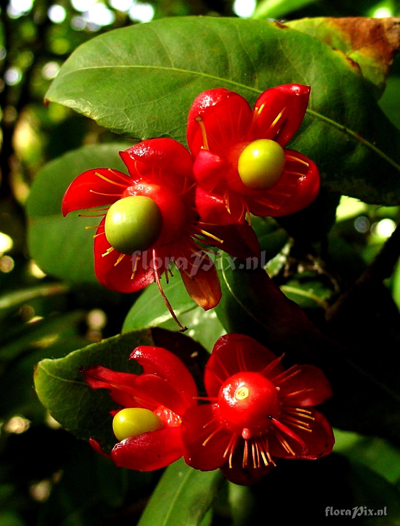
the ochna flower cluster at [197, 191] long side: 1.7 inches
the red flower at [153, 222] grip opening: 1.1 inches
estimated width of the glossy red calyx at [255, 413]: 1.0 inches
